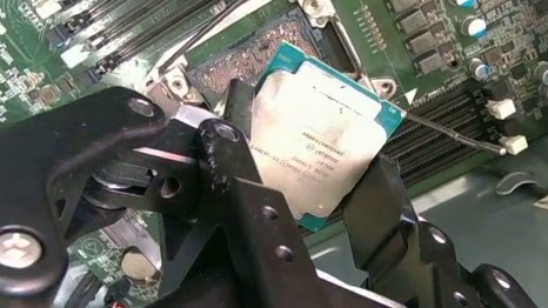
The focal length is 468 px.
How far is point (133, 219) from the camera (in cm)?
25.2
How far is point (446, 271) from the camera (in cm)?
10.4
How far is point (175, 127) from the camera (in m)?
0.119
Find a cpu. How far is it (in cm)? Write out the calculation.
Location: (320, 139)
Opposite edges: (251, 104), (362, 174)
Size in the image = sqrt((362 - 251)**2 + (174 - 104)**2) = 131 px
Real size ~ 4.3 cm
Depth = focal length * real size / size in the image = 468 * 4.3 / 131 = 15.4 cm
